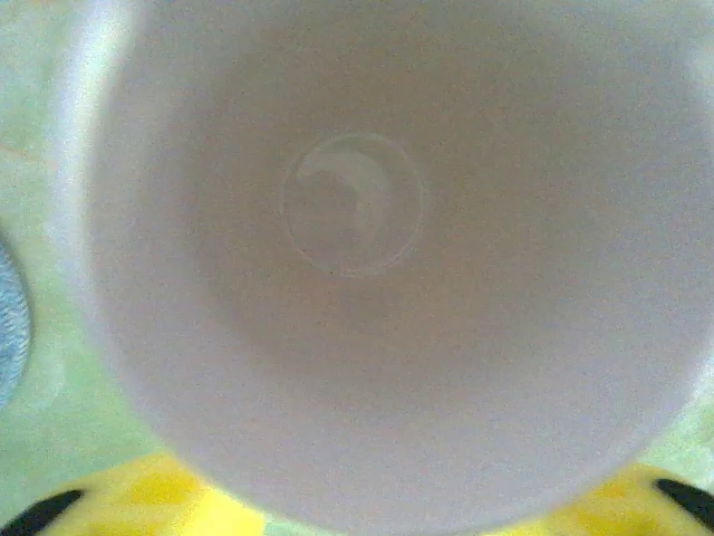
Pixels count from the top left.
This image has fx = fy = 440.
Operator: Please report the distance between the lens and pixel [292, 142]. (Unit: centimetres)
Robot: roughly 9.8 cm
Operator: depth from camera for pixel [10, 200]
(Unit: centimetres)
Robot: roughly 13.7 cm
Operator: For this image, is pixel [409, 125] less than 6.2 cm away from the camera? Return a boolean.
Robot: false
